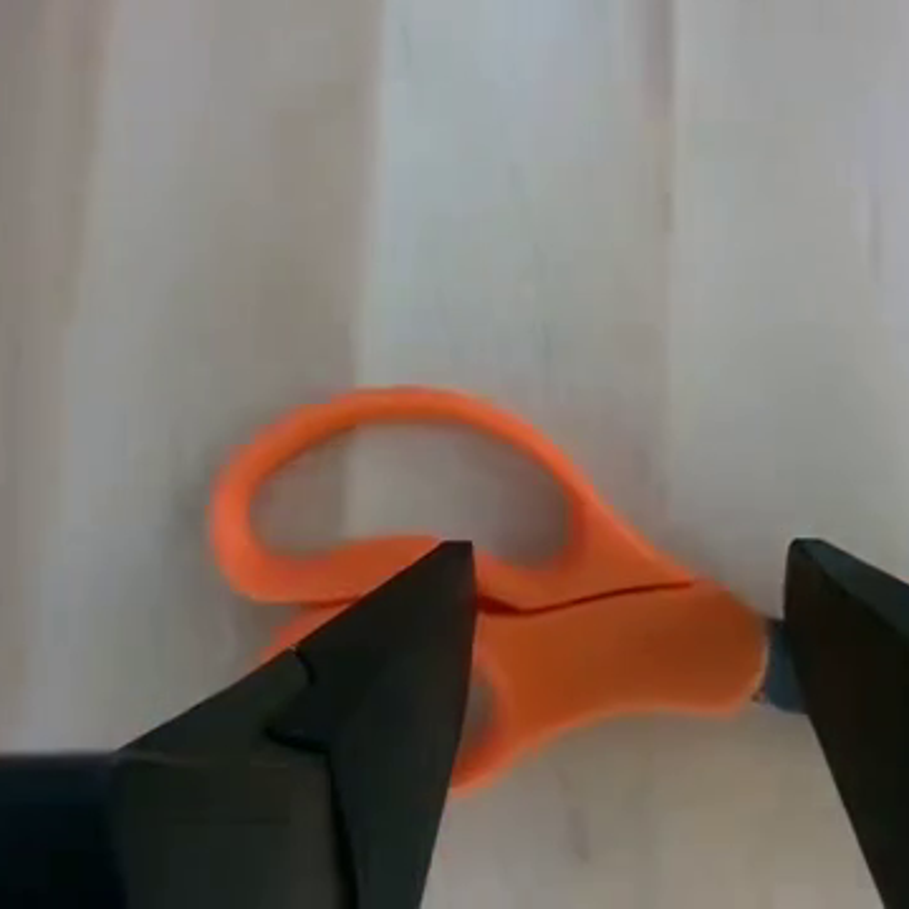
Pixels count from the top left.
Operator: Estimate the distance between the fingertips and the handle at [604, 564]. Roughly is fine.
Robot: 0.01 metres, roughly.
